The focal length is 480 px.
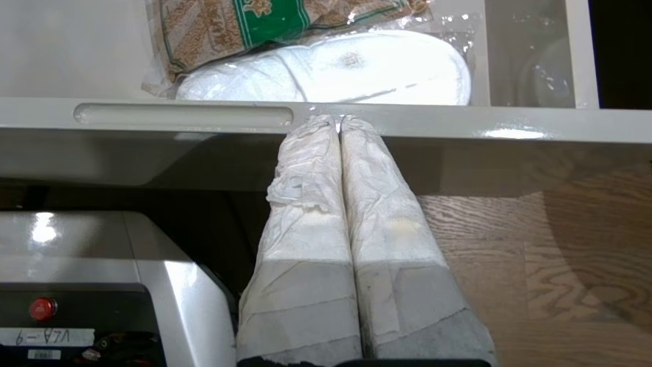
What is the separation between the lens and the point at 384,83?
373 mm

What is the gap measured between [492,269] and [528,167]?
1.580ft

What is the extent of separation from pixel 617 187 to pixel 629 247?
94 mm

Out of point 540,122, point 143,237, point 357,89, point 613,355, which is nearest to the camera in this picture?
point 540,122

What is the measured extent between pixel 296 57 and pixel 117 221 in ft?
1.11

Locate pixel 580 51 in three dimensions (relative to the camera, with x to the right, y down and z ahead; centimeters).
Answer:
(14.3, -7.4, 27.2)

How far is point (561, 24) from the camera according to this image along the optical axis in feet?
0.92

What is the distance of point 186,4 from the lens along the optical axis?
378mm

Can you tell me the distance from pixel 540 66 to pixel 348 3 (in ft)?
0.53

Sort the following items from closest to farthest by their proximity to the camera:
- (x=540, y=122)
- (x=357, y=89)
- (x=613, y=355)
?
(x=540, y=122) → (x=357, y=89) → (x=613, y=355)

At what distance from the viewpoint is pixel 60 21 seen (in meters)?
0.43

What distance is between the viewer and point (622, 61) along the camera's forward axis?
0.86 meters

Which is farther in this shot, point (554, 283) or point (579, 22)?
point (554, 283)

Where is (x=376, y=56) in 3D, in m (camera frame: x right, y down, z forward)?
(0.042, -0.101, 0.378)

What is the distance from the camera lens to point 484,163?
0.30 m

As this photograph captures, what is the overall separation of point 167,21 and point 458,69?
0.24 metres

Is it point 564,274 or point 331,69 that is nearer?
point 331,69

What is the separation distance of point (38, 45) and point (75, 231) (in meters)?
0.24

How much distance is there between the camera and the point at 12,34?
1.398ft

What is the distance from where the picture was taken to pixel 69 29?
16.76 inches

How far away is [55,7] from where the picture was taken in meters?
0.43

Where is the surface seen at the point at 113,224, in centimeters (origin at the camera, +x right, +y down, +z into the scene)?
(-25.7, 4.9, 57.3)

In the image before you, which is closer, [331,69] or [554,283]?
[331,69]
